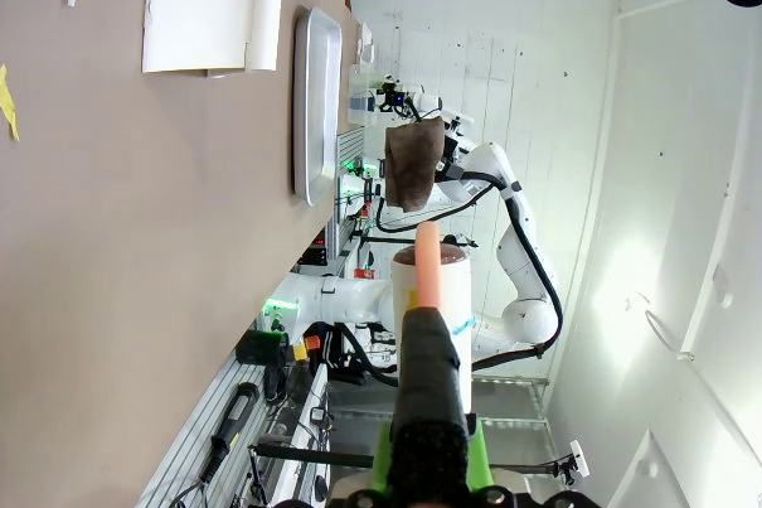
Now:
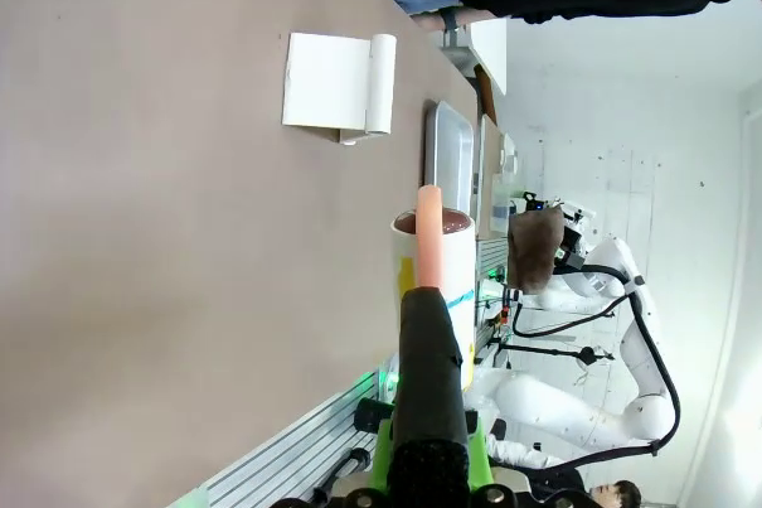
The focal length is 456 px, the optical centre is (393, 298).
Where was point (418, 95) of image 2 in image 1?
[290, 3]
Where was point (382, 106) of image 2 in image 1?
[266, 40]
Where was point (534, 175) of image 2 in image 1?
[389, 61]
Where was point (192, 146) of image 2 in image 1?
[34, 138]
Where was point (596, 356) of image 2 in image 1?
[459, 244]
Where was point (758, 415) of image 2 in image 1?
[624, 297]
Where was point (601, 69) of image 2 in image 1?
out of view
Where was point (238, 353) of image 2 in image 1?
[128, 365]
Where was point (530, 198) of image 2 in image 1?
[390, 89]
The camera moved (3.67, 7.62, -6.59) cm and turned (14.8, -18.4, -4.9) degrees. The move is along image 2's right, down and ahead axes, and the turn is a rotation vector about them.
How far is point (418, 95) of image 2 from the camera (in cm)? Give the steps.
In image 1: (290, 3)
Lens distortion: too large to triangulate
Depth by eye ≈ 78.0 cm
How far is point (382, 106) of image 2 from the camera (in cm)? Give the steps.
In image 1: (266, 40)
Lens distortion: too large to triangulate
Depth by eye ≈ 44.0 cm
